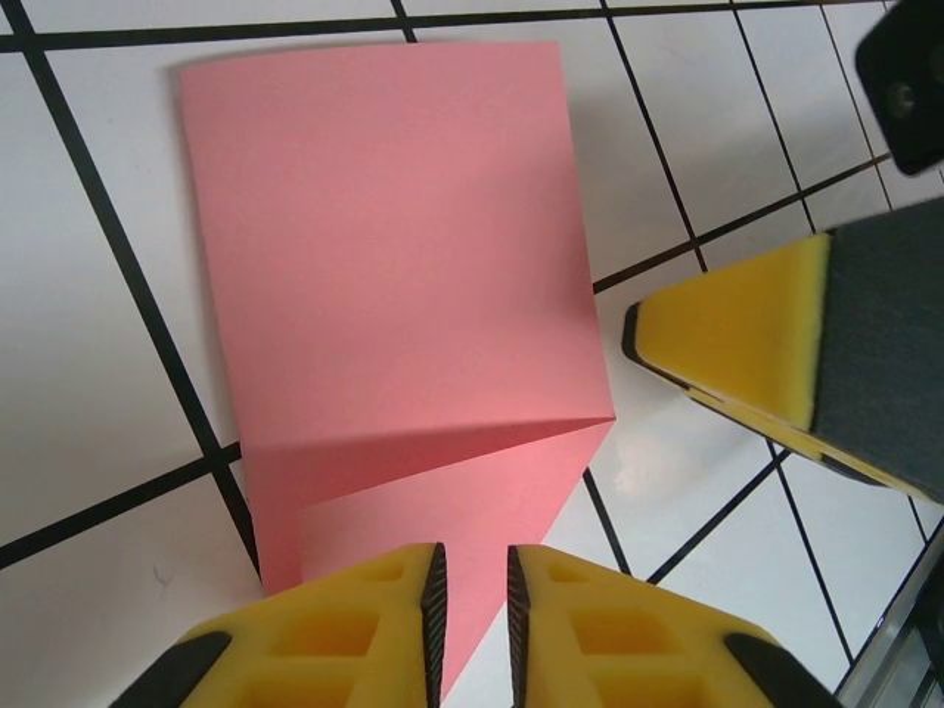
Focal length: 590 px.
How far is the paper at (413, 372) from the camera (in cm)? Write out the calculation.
Actual size ≈ 17.5 cm
Edges: (365, 48), (458, 668)
Size in the image = √((458 − 365)² + (668 − 48)²) = 627 px
Depth = focal length × actual size / size in the image = 590 × 17.5 / 627 = 16.5 cm
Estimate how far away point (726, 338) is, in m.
0.11
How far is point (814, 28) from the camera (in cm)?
33.6
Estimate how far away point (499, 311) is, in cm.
17.7
